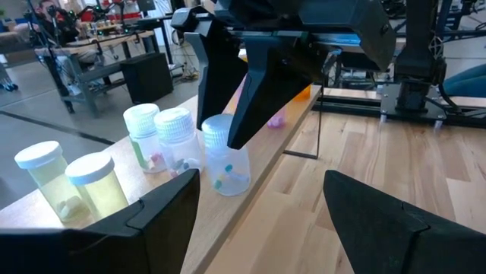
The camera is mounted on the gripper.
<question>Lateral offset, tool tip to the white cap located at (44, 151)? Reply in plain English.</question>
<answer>Just about 15.2 centimeters left.</answer>
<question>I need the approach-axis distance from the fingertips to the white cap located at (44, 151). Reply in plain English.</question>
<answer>Close to 6.2 centimeters.</answer>
